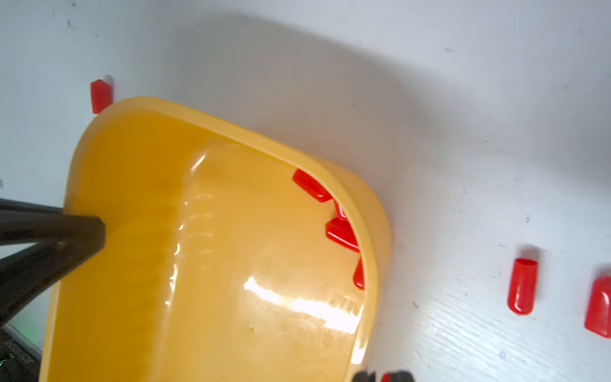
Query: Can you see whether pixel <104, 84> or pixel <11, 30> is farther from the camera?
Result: pixel <11, 30>
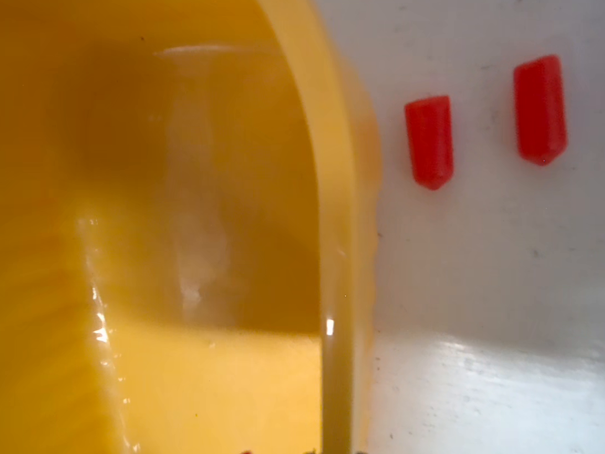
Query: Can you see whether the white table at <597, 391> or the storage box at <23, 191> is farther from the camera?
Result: the storage box
